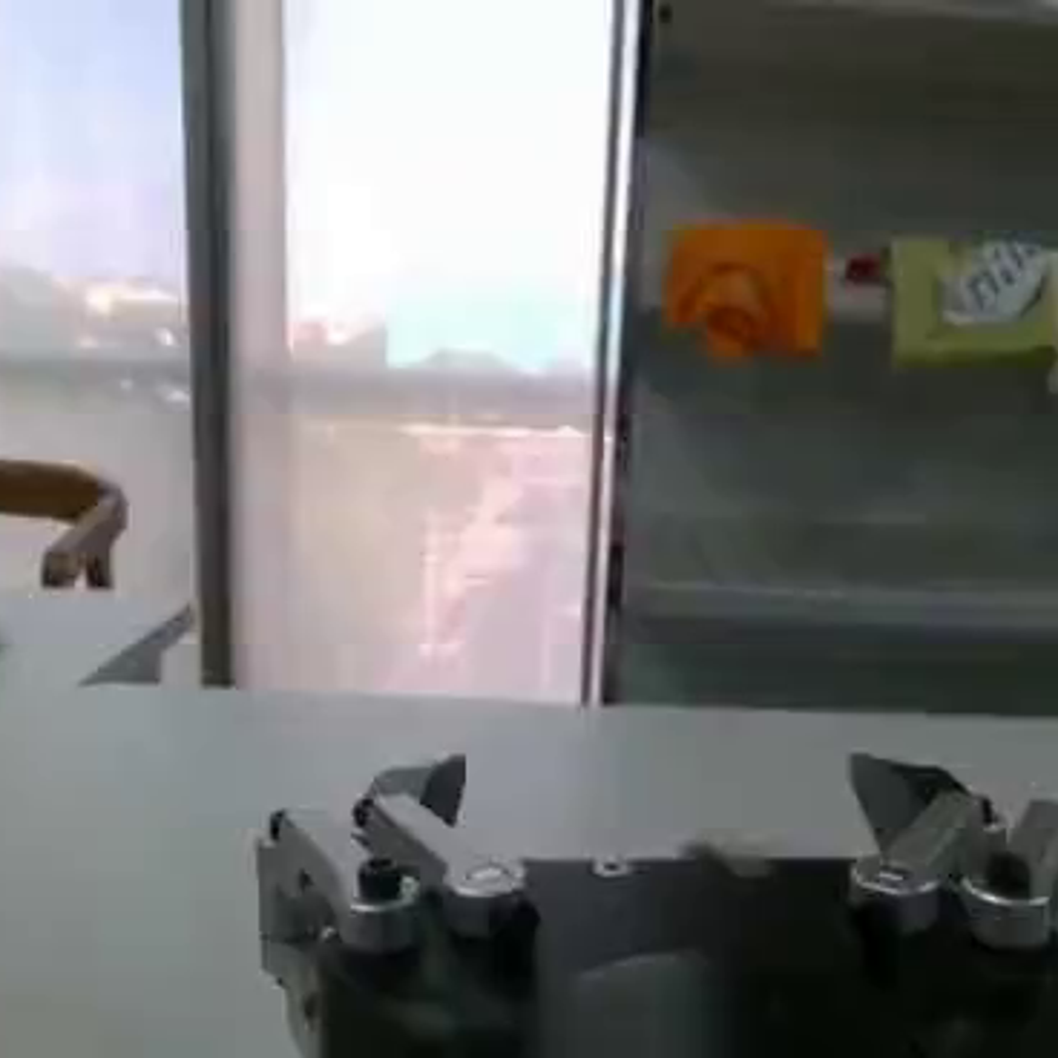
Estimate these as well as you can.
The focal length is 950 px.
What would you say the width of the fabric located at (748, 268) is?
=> ~18.1cm
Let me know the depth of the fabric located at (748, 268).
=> ~107.3cm
